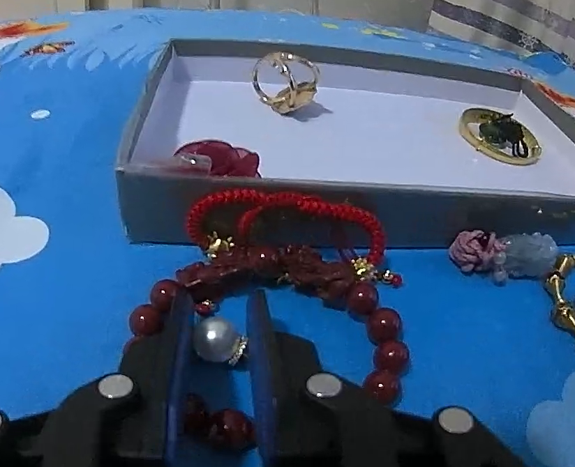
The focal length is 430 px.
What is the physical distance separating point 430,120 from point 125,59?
243mm

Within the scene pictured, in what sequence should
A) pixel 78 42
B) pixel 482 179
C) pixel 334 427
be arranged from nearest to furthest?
pixel 334 427
pixel 482 179
pixel 78 42

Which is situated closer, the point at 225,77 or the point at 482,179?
the point at 482,179

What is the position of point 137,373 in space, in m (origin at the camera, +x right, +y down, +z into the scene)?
(-0.029, 0.029, 0.080)

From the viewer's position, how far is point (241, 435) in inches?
4.11

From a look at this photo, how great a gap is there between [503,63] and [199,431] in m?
0.558

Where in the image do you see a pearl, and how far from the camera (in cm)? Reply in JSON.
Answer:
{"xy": [213, 339], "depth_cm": 12.3}

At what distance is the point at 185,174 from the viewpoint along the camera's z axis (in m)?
0.143

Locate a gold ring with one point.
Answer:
[285, 83]

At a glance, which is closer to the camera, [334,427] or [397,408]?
[334,427]

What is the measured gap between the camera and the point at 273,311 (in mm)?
146

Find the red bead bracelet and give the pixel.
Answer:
(383, 348)

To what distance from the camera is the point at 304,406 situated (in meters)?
0.076

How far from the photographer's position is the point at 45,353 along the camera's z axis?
0.117 meters

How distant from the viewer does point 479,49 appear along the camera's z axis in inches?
20.52

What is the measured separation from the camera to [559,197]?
16.9 cm

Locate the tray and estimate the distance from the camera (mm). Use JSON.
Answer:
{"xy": [501, 210], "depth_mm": 168}

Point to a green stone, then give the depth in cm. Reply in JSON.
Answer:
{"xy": [502, 135], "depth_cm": 26.3}

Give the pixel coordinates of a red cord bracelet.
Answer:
[285, 208]

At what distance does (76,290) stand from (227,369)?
0.061m

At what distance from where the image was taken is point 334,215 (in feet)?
0.488

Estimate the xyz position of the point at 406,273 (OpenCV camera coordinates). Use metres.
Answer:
(0.048, 0.016, 0.169)

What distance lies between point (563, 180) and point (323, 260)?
0.656 feet
